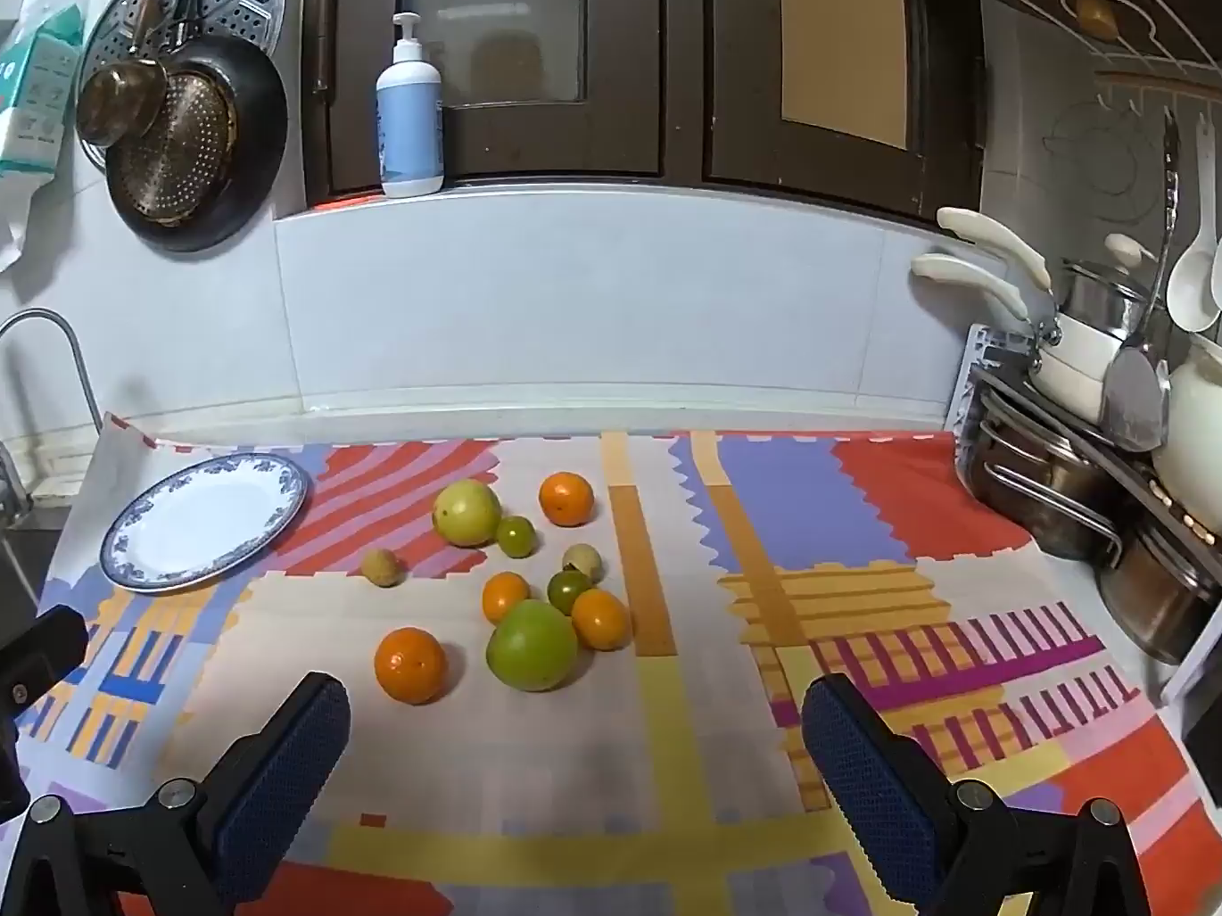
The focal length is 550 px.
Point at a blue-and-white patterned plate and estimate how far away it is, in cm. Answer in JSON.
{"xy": [209, 516], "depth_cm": 42.9}
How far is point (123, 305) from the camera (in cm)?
42.8
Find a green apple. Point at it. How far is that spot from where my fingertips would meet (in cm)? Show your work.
Where the fingertips would meet: pixel (580, 664), depth ≈ 12.9 cm
Green apple: pixel (466, 508), depth ≈ 38.2 cm
Forward = object depth − fingertip depth = 38.2 − 12.9 = 25.3 cm
Right of the fingertips ≈ -7.8 cm
Down from the fingertips ≈ -3.9 cm
Total distance = √(forward² + right² + down²) = √(25.3² + (-7.8)² + (-3.9)²) = 26.8 cm
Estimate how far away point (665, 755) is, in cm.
26.0
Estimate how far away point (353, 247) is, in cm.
43.3
